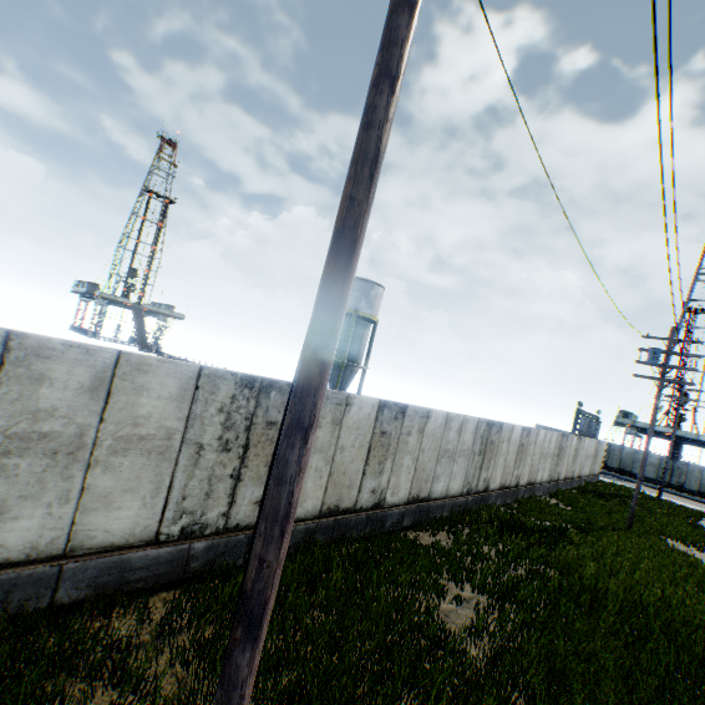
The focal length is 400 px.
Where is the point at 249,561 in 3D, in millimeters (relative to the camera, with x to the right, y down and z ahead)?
(-646, 1319, 2507)

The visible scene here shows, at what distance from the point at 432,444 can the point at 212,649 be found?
8.46m

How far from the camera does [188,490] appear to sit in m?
6.71

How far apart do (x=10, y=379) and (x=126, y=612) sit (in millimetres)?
3686

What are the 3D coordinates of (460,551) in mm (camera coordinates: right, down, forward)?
(3071, 5665, 11210)

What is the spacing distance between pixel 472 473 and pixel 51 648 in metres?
13.1

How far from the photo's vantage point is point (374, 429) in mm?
10146

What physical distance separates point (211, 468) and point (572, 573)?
1067 centimetres

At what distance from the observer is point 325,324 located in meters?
2.51

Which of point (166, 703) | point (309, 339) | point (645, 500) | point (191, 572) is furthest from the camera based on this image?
point (645, 500)

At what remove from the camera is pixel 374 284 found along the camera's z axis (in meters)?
35.7

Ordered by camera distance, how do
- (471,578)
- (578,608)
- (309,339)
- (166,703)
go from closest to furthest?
(309,339), (166,703), (578,608), (471,578)

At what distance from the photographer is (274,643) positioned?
5.52 meters

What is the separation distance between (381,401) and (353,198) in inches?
316

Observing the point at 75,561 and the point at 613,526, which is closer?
the point at 75,561

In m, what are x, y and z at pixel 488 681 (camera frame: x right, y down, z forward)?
(2.06, 4.99, 5.92)

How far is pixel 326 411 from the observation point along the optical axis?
8.82 meters

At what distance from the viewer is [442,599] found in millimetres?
8382

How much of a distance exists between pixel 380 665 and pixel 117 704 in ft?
11.2

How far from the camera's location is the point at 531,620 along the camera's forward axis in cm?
806

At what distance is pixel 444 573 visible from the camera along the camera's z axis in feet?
32.1

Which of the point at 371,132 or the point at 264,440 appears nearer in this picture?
the point at 371,132
